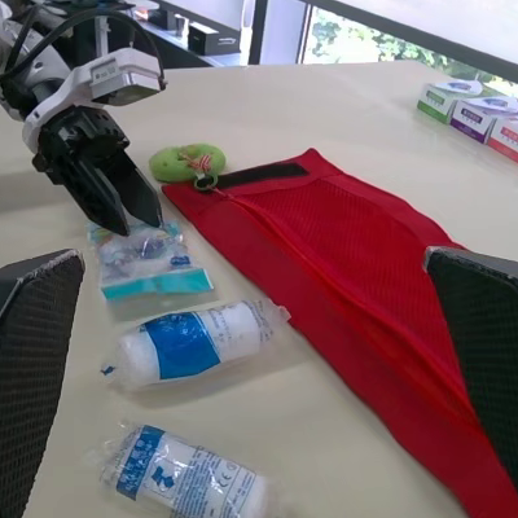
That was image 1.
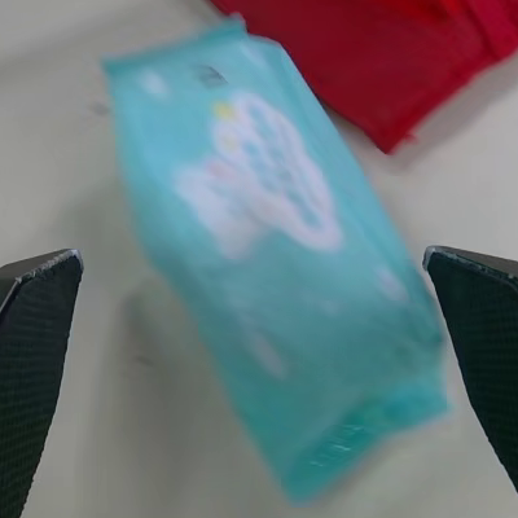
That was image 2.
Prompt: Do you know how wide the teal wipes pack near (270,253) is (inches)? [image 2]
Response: around 1.8 inches

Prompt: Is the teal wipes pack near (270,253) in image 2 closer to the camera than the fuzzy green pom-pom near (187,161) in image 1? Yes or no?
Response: yes

